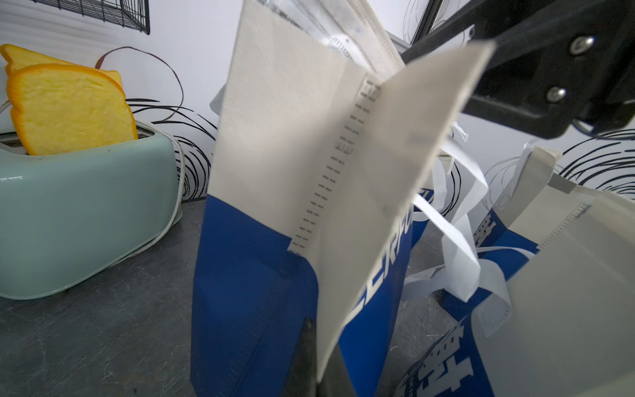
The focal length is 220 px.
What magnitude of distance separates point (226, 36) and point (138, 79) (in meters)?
0.173

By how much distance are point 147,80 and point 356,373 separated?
1.638 feet

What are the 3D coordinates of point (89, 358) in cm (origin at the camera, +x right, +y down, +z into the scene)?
(-25.2, 16.4, 24.6)

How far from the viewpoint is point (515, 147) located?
2.118 ft

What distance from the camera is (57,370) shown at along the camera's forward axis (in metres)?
0.232

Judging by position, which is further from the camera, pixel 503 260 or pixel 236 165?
pixel 503 260

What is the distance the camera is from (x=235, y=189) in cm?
10.0

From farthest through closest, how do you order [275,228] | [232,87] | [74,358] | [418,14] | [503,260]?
[418,14] → [503,260] → [74,358] → [275,228] → [232,87]

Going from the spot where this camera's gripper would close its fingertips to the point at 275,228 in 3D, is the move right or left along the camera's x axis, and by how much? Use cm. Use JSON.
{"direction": "left", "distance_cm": 1.9}

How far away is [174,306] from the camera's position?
0.312m

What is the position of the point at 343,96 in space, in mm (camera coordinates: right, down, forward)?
(11, -40, 90)

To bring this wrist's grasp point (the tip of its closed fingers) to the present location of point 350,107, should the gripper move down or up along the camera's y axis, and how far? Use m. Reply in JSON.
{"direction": "up", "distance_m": 0.086}

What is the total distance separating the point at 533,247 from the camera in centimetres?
34.4

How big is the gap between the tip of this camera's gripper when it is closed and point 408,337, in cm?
36.3

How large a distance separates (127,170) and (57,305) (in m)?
0.177

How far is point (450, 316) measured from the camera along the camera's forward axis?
0.437 m

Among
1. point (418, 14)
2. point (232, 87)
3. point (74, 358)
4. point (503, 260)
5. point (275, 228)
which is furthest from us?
point (418, 14)

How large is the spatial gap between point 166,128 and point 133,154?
16.7cm

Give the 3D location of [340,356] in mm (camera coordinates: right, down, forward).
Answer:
(8, 46, 70)

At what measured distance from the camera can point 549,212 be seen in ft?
1.059

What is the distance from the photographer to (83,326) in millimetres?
267

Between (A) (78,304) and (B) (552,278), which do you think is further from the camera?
(A) (78,304)

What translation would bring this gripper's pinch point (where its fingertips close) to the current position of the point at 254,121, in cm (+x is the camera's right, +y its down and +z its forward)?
(-2.5, -8.1, -0.5)

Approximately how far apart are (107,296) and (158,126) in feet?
0.947

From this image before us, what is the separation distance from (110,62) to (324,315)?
19.04 inches

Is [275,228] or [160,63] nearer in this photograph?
[275,228]

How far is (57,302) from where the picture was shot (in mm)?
278
